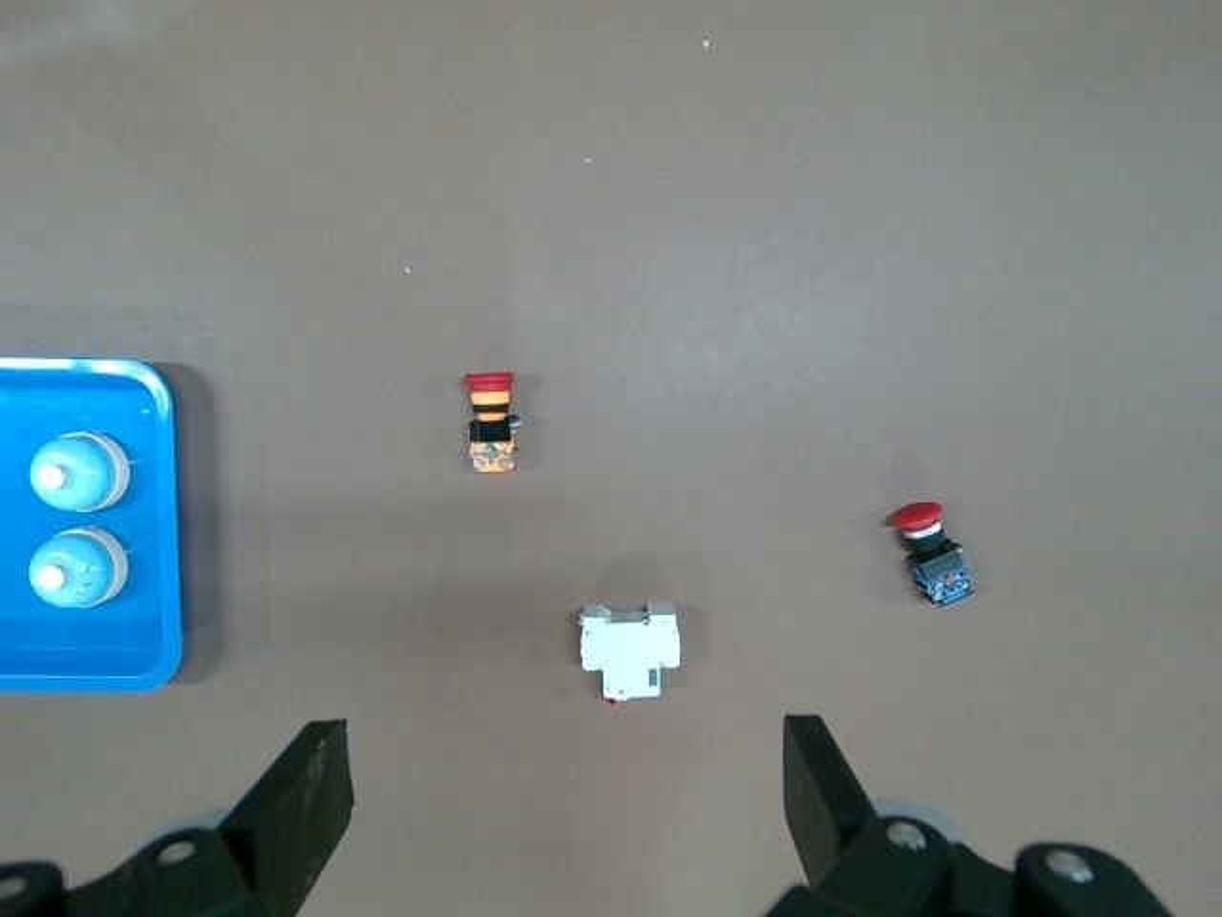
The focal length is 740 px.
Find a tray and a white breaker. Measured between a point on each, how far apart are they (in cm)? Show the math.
Tray: at (113, 663), depth ~ 60.2 cm
White breaker: at (631, 652), depth ~ 57.9 cm
Gap across the image ~ 42.5 cm
Depth gap = 60.2 - 57.9 = 2.3 cm
Straight-line distance = sqrt(gap across the image**2 + depth gap**2) = sqrt(42.5**2 + 2.3**2) = 42.6 cm
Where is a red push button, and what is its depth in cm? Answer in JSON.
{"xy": [927, 553], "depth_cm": 58.5}
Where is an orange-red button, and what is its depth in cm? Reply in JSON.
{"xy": [491, 421], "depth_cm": 57.1}
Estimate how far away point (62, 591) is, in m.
0.57
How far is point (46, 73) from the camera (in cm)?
57.1
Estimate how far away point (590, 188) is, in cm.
58.1
